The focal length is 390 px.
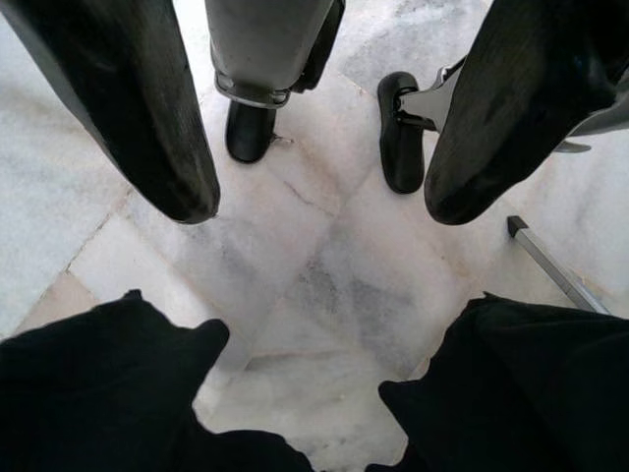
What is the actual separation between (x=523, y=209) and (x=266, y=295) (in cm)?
47.9

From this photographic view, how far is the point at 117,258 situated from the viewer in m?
0.608

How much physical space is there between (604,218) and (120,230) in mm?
870

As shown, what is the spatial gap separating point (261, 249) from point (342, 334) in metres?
0.199

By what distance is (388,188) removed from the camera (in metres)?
0.663

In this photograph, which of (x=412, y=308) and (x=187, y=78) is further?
(x=412, y=308)

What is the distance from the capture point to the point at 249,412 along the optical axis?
65.3 centimetres

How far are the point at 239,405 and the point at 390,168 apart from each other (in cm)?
45.9

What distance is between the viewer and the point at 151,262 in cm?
61.6

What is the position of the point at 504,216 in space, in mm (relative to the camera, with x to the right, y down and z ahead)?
(338, -46, 699)

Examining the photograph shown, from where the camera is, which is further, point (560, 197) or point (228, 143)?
point (560, 197)

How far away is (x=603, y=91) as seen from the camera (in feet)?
0.198

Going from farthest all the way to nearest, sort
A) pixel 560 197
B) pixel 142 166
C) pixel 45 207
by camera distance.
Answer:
pixel 560 197 > pixel 45 207 > pixel 142 166

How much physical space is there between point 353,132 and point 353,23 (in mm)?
171

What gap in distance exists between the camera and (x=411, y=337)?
0.688 metres

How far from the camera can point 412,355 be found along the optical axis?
69.0 centimetres

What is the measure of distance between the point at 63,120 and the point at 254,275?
37.3 centimetres

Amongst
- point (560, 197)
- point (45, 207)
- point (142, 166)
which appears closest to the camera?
point (142, 166)

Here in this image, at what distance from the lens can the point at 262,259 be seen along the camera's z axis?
2.104 feet

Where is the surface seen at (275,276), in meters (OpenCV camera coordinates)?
(-0.064, 0.056, 0.646)

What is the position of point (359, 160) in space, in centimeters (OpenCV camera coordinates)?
(7.3, -13.6, 65.5)

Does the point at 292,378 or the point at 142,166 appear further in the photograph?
the point at 292,378

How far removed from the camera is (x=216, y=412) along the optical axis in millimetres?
644
